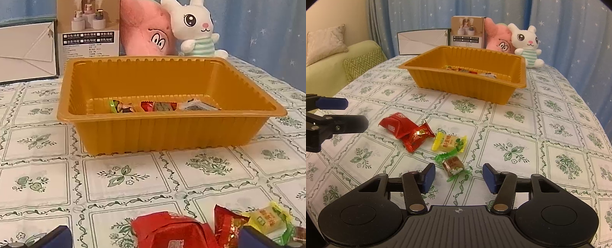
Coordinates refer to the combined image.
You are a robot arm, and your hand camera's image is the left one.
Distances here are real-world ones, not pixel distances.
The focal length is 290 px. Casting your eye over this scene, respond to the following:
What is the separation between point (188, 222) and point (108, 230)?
7.2cm

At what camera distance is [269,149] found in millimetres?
372

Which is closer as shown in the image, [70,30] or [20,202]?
[20,202]

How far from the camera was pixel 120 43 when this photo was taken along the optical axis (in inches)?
25.69

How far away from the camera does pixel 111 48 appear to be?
61.2cm

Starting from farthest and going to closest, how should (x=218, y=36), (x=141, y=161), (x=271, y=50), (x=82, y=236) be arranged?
1. (x=271, y=50)
2. (x=218, y=36)
3. (x=141, y=161)
4. (x=82, y=236)

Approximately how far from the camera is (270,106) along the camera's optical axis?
0.358 metres

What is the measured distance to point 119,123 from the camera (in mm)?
304

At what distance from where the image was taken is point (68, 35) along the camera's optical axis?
0.572 m

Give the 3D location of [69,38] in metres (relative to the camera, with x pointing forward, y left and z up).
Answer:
(0.575, 0.177, 0.186)

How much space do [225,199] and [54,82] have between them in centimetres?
42.4

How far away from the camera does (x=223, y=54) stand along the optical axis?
66.4 cm

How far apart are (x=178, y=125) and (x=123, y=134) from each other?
62 millimetres

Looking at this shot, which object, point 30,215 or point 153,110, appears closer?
point 30,215

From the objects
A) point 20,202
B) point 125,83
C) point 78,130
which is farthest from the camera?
point 125,83

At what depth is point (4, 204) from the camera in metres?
0.250

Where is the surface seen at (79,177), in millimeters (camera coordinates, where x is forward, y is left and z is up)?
(299, 80, -56)

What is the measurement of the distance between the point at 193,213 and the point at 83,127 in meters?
0.144

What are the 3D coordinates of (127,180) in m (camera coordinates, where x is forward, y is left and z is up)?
(0.300, 0.027, -0.060)

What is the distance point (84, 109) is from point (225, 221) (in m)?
0.274

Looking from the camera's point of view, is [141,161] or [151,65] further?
[151,65]

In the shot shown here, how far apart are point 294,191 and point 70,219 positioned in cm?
24.2

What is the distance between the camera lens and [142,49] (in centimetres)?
61.0
